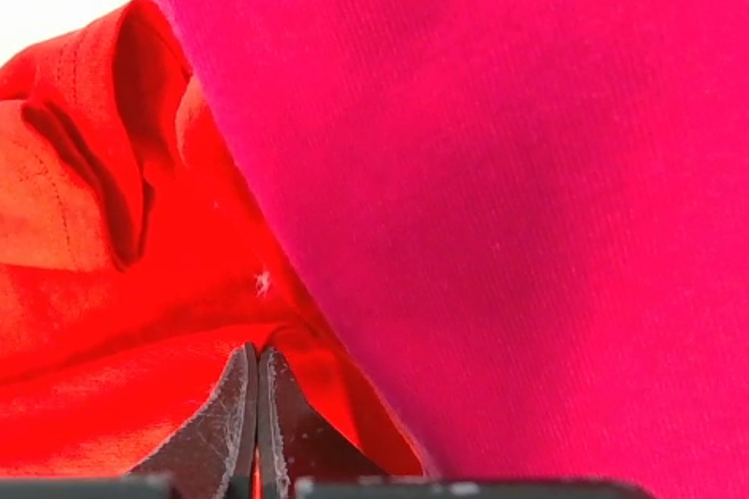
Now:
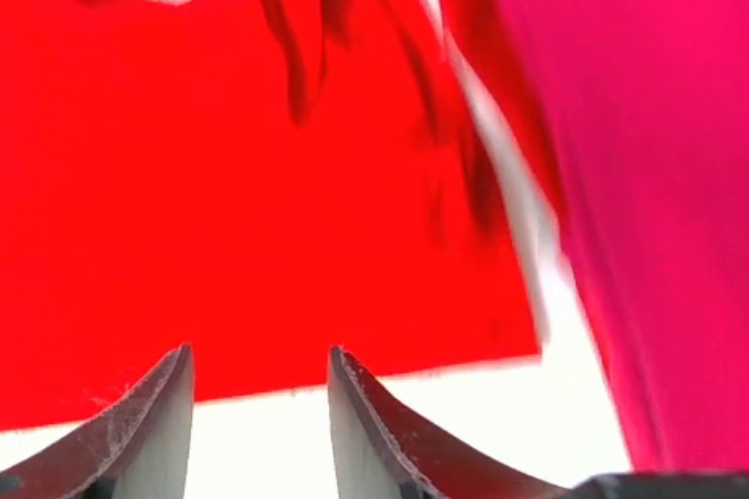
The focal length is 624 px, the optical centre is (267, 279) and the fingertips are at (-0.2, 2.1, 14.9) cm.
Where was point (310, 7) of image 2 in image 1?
[112, 125]
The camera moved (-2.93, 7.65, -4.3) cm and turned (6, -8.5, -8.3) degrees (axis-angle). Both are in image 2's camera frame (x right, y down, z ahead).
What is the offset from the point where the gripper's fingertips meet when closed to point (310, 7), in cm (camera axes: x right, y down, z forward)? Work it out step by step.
Same point in image 1: (112, 125)
Lens distortion: small
With the camera's turn undone = (112, 125) rotated by (-6, 8.5, 8.3) degrees = (227, 182)
Parallax in y = 182 - 7 = 175 px
Pixels from centre = 182 - 279 = -97 px
Depth = (focal length * move down - pixels from centre * move ahead) / parallax = (624 * 7.65 - (-97) * (-4.3)) / 175 = (4773.6 - 417.1) / 175 = 4356.5 / 175 = 24.9 cm
Right of the camera = (x - centre x) * depth / focal length = (310 - 267) * 24.9 / 624 = 1.7 cm
Down from the camera = (y - centre y) * depth / focal length = (7 - 279) * 24.9 / 624 = -10.9 cm
From the fingertips = (right, down, depth) - fingertips = (1.7, -10.9, 24.9) - (-0.2, 2.1, 14.9) = (1.9, -13.0, 10.0) cm
Between the fingers? no
